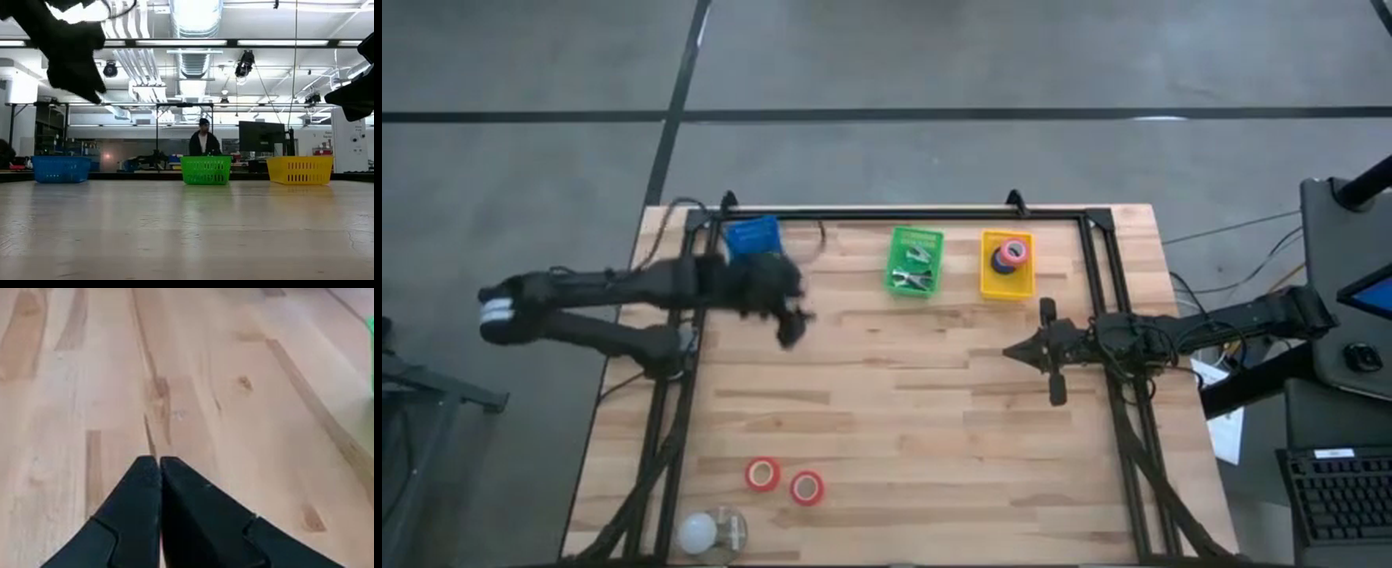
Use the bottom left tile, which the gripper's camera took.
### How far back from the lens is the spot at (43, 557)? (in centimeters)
25.1cm, roughly.

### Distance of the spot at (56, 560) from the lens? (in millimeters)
I'd say 62mm.

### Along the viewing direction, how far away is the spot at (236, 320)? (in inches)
The camera is 18.9in from the spot at (236, 320).

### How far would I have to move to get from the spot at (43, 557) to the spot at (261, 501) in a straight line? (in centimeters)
They're about 12.7cm apart.

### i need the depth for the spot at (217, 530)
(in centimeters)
That's 7.3cm.

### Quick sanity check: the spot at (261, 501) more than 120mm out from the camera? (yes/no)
yes

